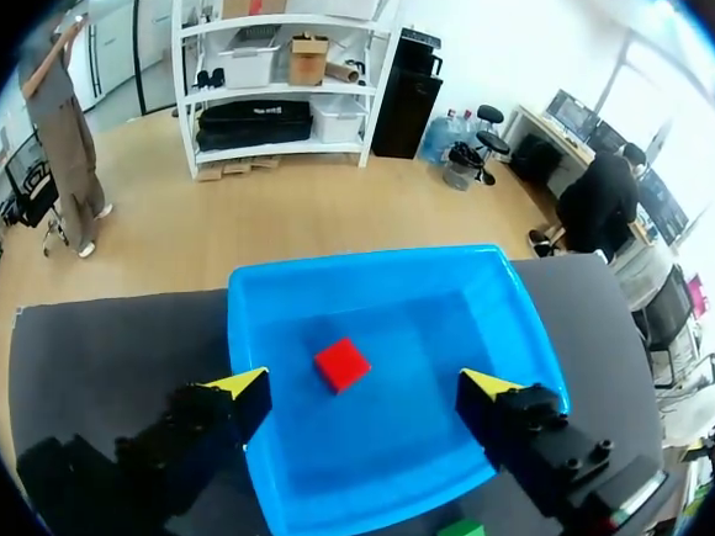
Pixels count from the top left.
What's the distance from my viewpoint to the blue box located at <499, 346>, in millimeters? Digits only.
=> 209
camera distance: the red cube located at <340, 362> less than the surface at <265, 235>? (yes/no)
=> yes
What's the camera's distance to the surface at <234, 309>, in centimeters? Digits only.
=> 13.7
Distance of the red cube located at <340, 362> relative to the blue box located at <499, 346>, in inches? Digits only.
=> 5.9
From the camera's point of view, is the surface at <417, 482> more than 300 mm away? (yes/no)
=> no
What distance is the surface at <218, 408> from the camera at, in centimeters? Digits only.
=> 6.5
